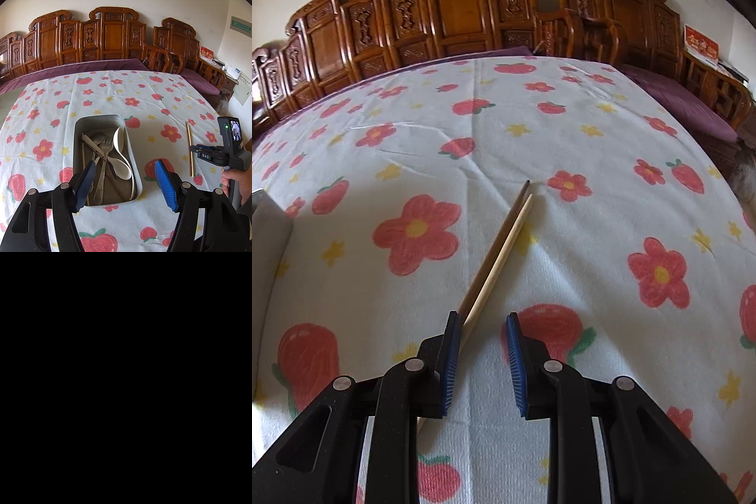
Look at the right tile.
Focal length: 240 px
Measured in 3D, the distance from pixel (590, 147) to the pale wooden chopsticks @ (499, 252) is 6 in.
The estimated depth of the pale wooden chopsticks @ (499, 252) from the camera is 6 in.
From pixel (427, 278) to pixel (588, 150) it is 7 in.
